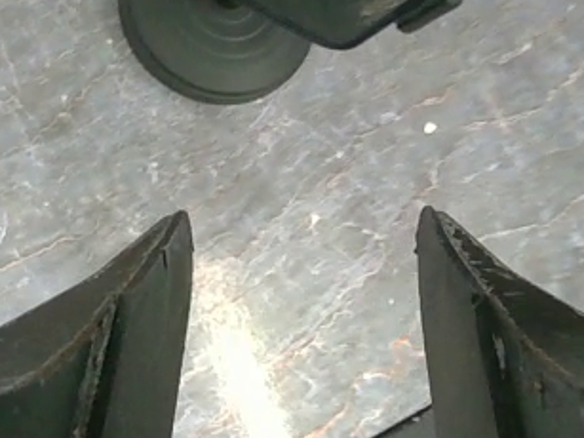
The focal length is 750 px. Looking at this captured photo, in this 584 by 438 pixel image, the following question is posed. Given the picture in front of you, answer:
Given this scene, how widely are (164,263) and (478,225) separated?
1.217 ft

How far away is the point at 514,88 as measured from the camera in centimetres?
48.9

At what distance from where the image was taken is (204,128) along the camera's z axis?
0.407m

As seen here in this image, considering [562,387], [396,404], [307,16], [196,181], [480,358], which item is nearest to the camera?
[562,387]

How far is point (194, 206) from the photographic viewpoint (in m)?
0.402

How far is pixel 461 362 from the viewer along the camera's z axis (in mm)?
105

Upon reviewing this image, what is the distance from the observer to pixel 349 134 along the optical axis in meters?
0.439

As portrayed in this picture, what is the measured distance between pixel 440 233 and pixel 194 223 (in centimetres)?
28.3

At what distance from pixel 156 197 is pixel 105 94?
60 mm

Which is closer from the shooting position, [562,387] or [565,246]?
[562,387]

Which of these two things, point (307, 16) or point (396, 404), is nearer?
point (307, 16)

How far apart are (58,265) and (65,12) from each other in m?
0.131

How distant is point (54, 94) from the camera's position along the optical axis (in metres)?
0.380

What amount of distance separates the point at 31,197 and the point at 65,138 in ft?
0.112

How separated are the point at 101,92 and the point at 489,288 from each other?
323mm

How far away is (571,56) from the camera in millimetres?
510

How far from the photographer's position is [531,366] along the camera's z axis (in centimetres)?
7.7

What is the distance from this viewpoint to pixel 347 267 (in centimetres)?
43.1

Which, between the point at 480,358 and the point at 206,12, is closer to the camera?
the point at 480,358

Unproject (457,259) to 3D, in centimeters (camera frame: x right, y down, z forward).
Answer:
(2.5, 0.6, 11.4)

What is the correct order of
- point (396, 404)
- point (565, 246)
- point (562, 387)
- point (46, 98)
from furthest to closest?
point (565, 246) → point (396, 404) → point (46, 98) → point (562, 387)

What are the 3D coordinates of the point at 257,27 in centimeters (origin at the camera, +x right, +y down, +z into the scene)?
(-1.9, -10.4, 40.0)

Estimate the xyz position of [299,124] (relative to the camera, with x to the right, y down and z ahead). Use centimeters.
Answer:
(0.4, -5.5, 42.8)
